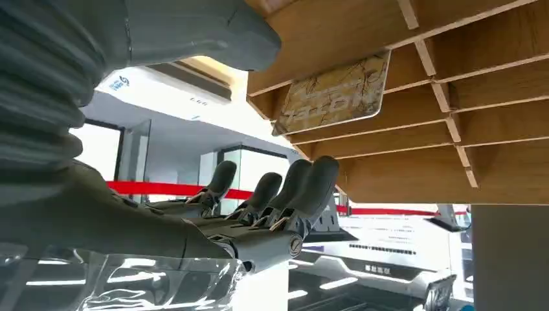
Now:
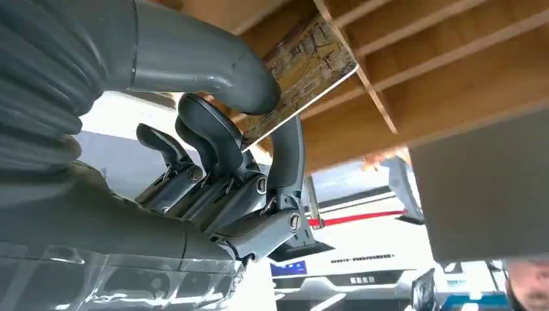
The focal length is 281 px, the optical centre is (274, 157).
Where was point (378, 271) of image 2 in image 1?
[395, 265]
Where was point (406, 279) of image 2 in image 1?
[423, 279]
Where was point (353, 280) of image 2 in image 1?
[367, 267]
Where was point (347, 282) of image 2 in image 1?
[361, 268]
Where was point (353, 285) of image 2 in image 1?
[366, 272]
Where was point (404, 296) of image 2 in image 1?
[417, 294]
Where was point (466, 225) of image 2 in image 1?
[525, 294]
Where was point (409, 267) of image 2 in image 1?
[429, 268]
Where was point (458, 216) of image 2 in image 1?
[517, 281]
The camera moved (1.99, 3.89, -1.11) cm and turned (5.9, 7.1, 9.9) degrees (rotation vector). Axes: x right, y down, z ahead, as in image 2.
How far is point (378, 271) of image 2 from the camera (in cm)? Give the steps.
Same point in image 1: (395, 265)
Lens distortion: small
Without the rotation = (395, 265) rotated by (-5.9, -7.1, -9.9) degrees = (379, 274)
Parallax in y = 274 - 271 = 3 px, too small to triangulate
Depth by eye ≈ 704.8 cm
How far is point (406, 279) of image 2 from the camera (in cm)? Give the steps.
Same point in image 1: (423, 279)
Lens distortion: small
Without the rotation = (423, 279) rotated by (-5.9, -7.1, -9.9) degrees = (407, 282)
Parallax in y = 282 - 279 = 3 px, too small to triangulate
Depth by eye ≈ 662.3 cm
